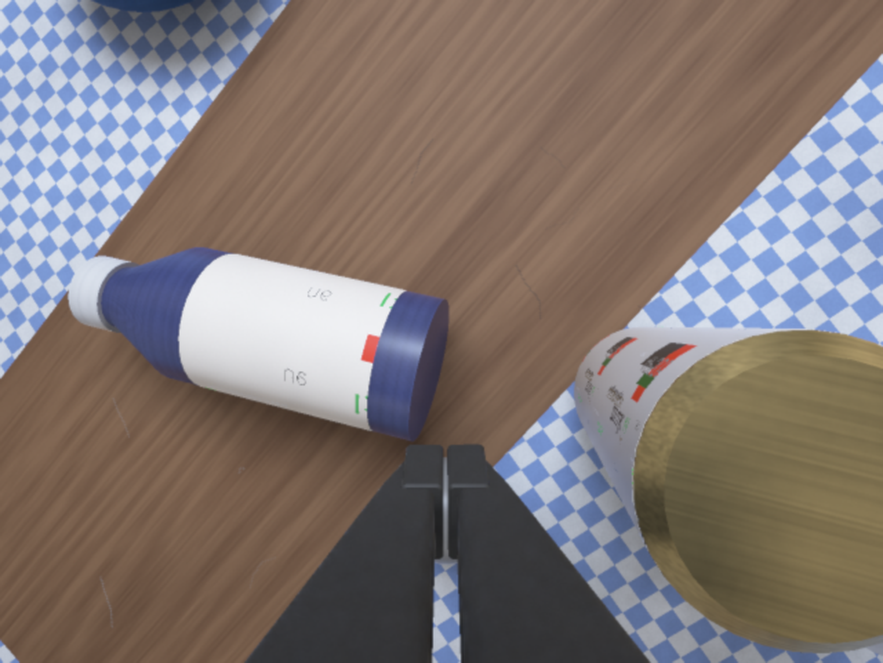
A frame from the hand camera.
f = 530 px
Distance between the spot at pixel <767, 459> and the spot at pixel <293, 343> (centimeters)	14.2
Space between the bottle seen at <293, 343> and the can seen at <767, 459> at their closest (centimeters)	5.5
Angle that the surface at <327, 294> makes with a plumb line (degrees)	43
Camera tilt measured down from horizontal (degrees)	81
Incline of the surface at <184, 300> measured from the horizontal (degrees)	15
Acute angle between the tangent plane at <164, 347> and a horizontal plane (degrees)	25
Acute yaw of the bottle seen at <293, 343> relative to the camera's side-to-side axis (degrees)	12
